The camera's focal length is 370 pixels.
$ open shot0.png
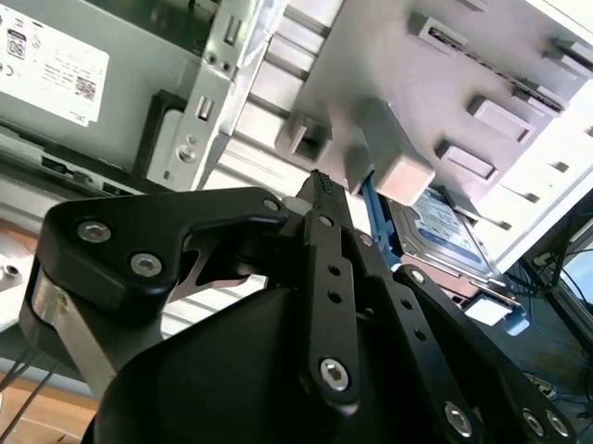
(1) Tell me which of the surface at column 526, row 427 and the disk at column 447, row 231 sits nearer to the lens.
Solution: The surface at column 526, row 427.
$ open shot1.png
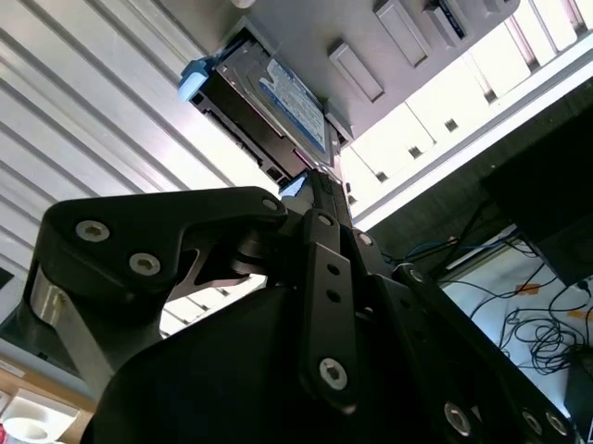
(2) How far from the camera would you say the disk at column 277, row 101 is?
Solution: ~21.3 cm.
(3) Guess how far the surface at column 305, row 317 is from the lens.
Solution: ~7.6 cm.
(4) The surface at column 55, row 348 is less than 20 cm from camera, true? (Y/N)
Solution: Y.
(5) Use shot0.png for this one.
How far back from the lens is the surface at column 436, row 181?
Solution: ~36.6 cm.
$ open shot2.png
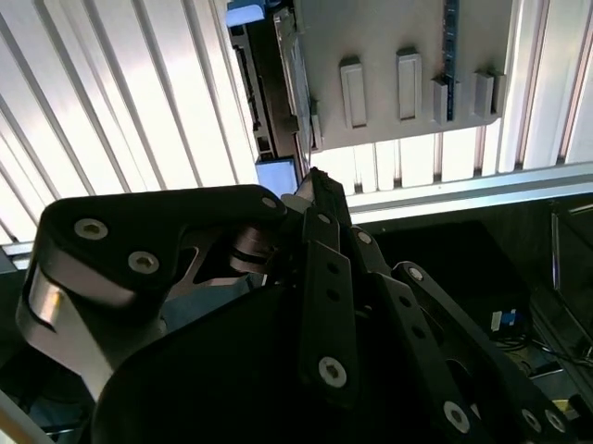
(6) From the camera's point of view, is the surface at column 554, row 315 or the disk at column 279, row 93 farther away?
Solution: The surface at column 554, row 315.
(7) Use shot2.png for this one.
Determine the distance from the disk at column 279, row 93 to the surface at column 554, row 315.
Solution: ~160.5 cm.
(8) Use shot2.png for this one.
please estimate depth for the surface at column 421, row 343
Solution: ~8.0 cm.
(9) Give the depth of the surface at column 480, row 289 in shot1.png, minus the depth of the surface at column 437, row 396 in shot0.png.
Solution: 127.9 cm.
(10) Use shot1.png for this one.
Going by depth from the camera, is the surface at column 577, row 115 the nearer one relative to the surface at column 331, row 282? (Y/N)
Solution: N.
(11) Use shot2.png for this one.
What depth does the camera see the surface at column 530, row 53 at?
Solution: ~30.3 cm.
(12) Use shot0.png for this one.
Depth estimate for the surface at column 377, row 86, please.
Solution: ~32.4 cm.
